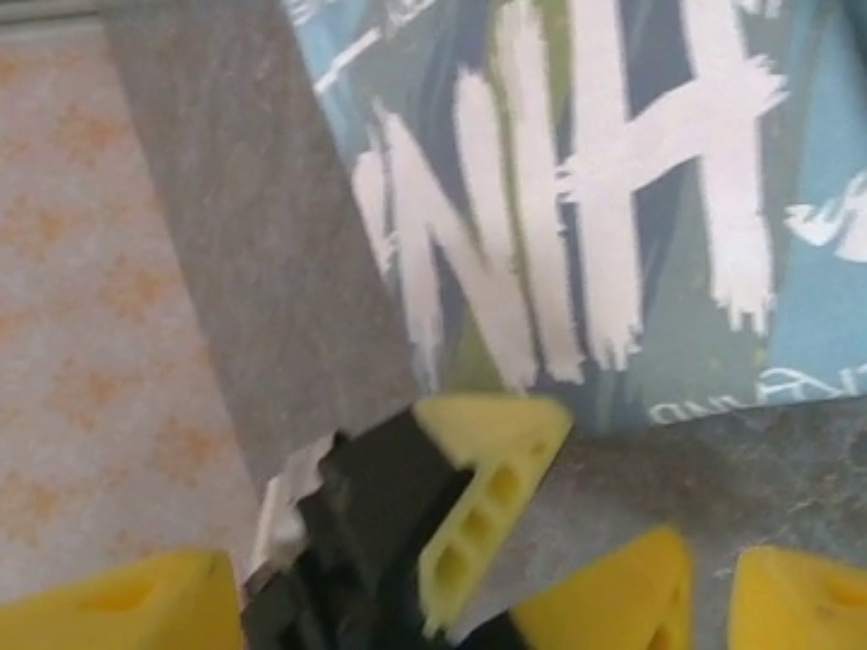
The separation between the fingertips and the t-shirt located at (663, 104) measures 16.2 cm.
